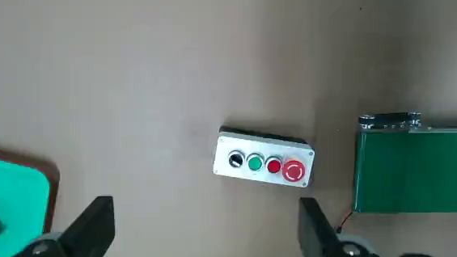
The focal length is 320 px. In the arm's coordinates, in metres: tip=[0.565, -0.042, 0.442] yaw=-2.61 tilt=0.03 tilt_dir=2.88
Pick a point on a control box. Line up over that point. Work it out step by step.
Control box: at (264, 162)
Going straight down, the gripper lands at: (220, 93)
Offset right in the picture: about 0.074 m
Offset up in the picture: about -0.112 m
Picture right, in the arm's axes = (cos(yaw), sin(yaw)) = (cos(-2.61), sin(-2.61)) = (-0.862, -0.507)
Picture up, in the arm's axes = (-sin(yaw), cos(yaw)) = (0.507, -0.862)
Move = offset right * picture right + offset up * picture up = 0.074 * (-0.862, -0.507) + (-0.112) * (0.507, -0.862) = (-0.121, 0.059) m
New position = tip + move = (0.565, -0.042) + (-0.121, 0.059) = (0.444, 0.017) m
Length of the move = sqrt((-0.121)^2 + 0.059^2) = 0.135 m
Lined up before the move (within 0.02 m)? 0.135 >= 0.02, so no
